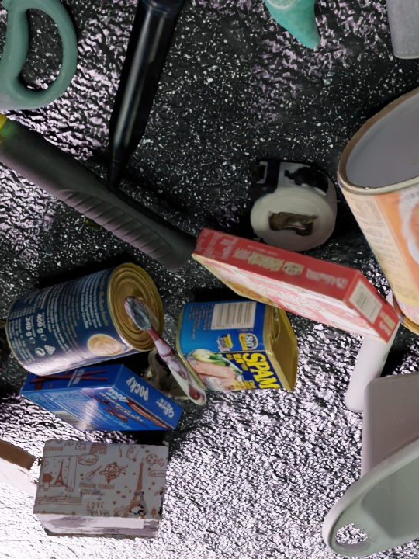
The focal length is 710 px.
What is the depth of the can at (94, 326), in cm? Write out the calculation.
Edge pixels: (9, 346), (161, 299)
Real size ~ 13.6 cm
Apparent size = sqrt((161 - 9)**2 + (346 - 299)**2) = 159 px
Depth = focal length * real size / apparent size = 710 * 13.6 / 159 = 60.7 cm
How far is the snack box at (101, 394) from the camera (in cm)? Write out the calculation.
Edge pixels: (25, 397), (169, 398)
Real size ~ 14.3 cm
Apparent size = sqrt((169 - 25)**2 + (398 - 397)**2) = 144 px
Depth = focal length * real size / apparent size = 710 * 14.3 / 144 = 70.5 cm
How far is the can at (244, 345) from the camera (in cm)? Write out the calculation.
Edge pixels: (176, 346), (297, 346)
Real size ~ 10.7 cm
Apparent size = 297 - 176 = 121 px
Depth = focal length * real size / apparent size = 710 * 10.7 / 121 = 62.8 cm
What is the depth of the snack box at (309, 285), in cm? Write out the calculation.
Edge pixels: (194, 251), (399, 319)
Real size ~ 16.0 cm
Apparent size = sqrt((399 - 194)**2 + (319 - 251)**2) = 216 px
Depth = focal length * real size / apparent size = 710 * 16.0 / 216 = 52.6 cm
